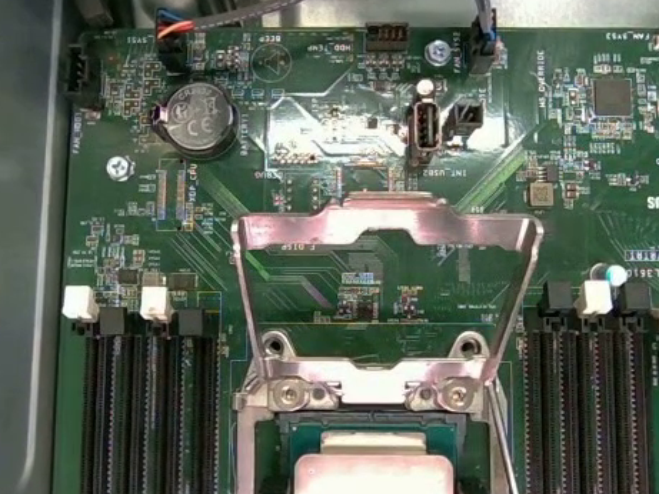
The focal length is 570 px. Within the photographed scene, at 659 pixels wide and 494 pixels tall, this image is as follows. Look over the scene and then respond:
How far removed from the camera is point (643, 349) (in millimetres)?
155

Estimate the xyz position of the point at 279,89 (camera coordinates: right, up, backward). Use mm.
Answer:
(-15, 47, -170)

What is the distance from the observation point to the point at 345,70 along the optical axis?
0.171 meters

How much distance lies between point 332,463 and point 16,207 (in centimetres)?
10.6

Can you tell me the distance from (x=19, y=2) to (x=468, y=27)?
4.94 inches

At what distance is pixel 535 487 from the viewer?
15.4 centimetres

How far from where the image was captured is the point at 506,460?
0.508 feet

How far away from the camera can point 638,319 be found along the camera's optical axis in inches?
5.98

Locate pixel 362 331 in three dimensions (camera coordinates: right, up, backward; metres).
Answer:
(0.009, -0.024, -0.162)

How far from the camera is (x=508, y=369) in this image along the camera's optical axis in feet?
0.522

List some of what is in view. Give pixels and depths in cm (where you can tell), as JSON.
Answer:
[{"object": "cpu cover", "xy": [386, 216]}, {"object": "circuit board", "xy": [305, 136], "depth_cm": 16.9}]

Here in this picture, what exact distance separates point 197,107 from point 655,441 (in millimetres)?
158

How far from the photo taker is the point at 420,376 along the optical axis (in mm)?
155

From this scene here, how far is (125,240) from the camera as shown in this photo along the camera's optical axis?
166 millimetres

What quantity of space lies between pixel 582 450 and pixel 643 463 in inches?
0.64
